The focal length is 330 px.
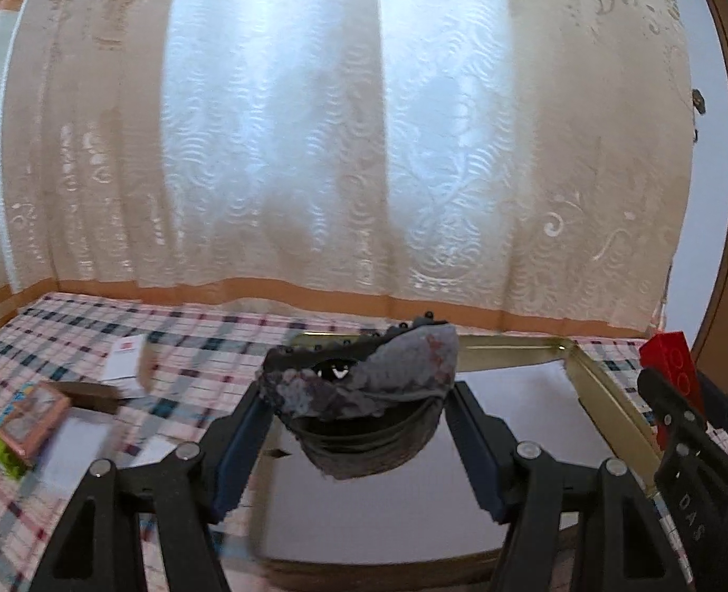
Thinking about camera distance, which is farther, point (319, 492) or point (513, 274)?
point (513, 274)

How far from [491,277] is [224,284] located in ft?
1.142

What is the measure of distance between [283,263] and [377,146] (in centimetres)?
18.6

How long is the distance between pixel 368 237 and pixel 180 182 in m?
0.237

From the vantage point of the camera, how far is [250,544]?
0.139 metres

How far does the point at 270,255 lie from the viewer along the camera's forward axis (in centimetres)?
40.0

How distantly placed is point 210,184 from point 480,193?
31.4cm

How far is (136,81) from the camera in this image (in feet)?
0.844

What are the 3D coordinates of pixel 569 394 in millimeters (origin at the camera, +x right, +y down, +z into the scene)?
(214, 101, 274)

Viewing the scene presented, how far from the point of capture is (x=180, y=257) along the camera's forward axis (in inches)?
14.66

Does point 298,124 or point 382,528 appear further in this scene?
point 298,124

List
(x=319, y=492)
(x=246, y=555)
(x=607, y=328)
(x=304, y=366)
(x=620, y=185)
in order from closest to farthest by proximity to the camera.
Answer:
(x=304, y=366) → (x=246, y=555) → (x=319, y=492) → (x=620, y=185) → (x=607, y=328)

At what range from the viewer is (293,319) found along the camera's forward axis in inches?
15.69

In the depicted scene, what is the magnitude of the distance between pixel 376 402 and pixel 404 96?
32.1 cm

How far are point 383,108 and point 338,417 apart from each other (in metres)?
0.310

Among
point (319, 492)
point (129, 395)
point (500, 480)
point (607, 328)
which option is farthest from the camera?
point (607, 328)

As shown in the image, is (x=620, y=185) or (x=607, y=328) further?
(x=607, y=328)

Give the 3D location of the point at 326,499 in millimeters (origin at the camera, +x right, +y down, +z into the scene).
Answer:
(-23, 129, 175)

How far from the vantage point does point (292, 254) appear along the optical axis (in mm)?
389

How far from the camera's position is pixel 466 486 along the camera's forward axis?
18.8cm

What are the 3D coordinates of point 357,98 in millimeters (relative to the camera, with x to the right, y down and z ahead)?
(-5, -199, 281)

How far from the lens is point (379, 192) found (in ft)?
1.099

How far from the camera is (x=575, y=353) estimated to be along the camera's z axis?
283 millimetres
